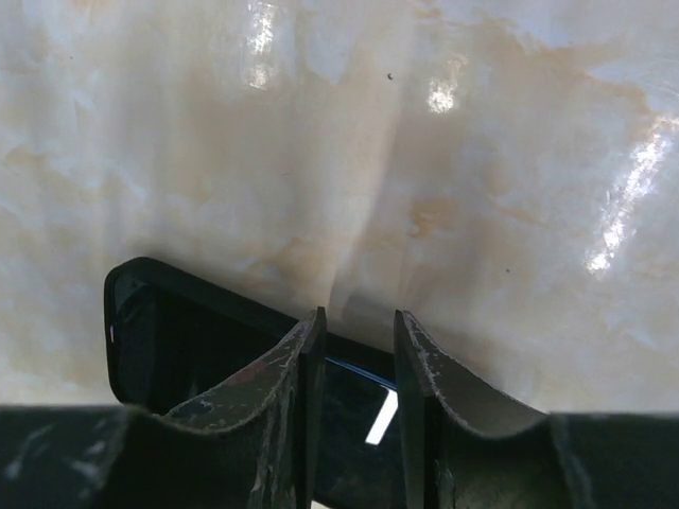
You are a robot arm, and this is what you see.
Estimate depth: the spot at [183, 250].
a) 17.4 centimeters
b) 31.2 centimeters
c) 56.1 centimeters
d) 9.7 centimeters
a
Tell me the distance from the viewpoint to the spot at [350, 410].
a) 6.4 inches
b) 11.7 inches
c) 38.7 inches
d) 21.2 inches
a
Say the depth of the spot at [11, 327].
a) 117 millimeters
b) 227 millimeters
b
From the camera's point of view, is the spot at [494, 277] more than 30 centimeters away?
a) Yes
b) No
b
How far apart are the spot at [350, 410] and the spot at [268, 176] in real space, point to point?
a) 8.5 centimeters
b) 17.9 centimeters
a
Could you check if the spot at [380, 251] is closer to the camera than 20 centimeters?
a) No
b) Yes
b
